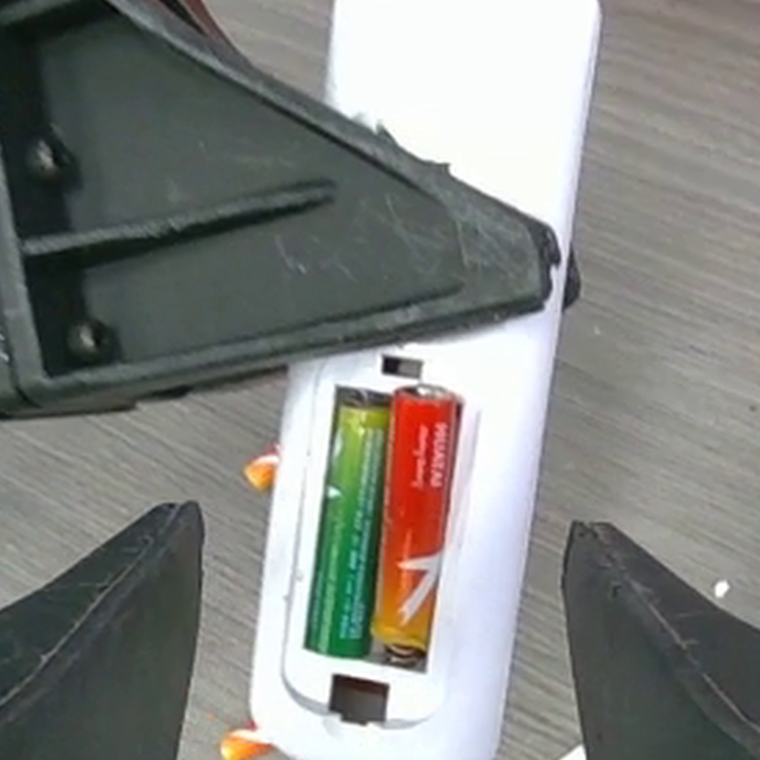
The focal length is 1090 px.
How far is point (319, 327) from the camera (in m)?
0.165
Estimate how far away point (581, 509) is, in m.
0.354
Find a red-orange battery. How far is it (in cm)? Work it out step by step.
Position in the image: (424, 413)
Opposite edges: (403, 661), (427, 388)
Apparent size = √((427 − 403)² + (661 − 388)²) = 274 px
Physical size ≈ 4.5 cm
Distance = focal length × physical size ÷ apparent size = 1090 × 4.5 ÷ 274 = 17.9 cm
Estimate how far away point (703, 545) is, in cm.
34.3
